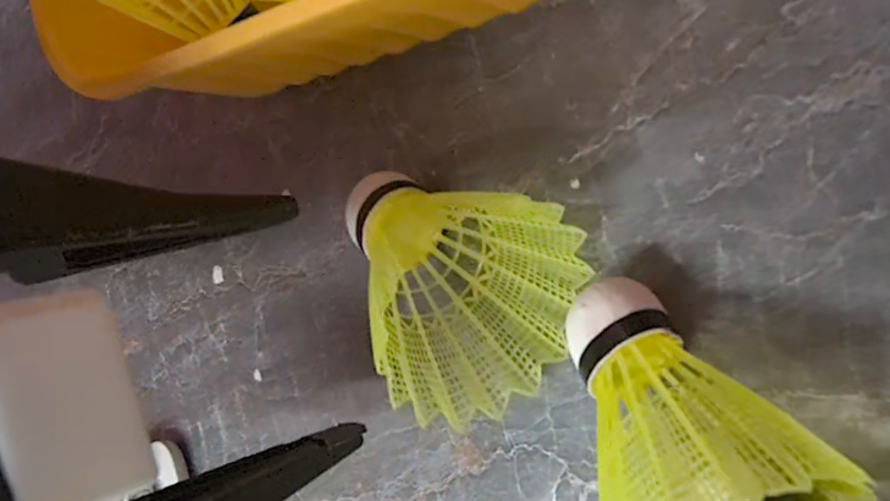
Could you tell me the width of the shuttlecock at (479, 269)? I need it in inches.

~2.6 in

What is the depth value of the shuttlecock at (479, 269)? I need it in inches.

~9.5 in

